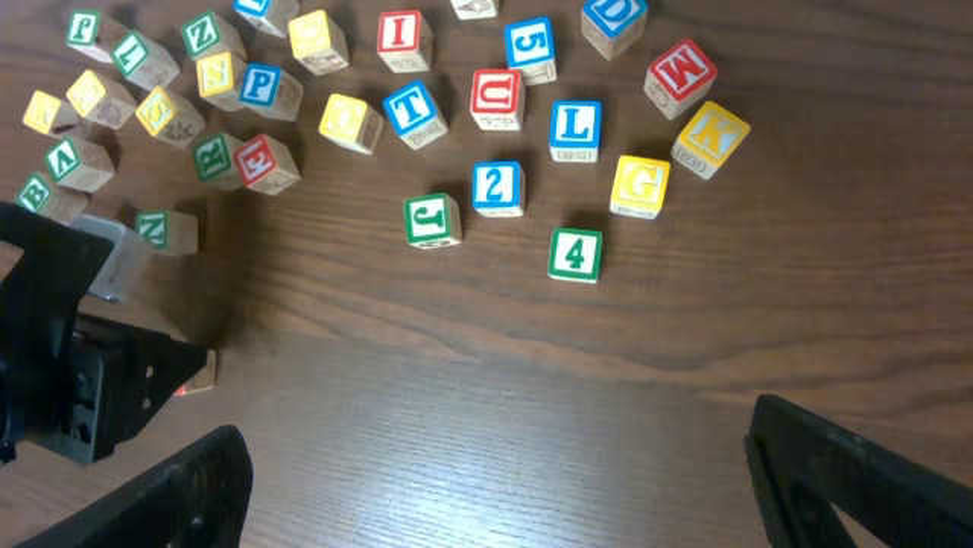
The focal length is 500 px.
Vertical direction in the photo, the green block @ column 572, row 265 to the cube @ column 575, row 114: up.
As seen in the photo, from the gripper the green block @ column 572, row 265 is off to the right.
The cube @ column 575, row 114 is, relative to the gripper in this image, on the right.
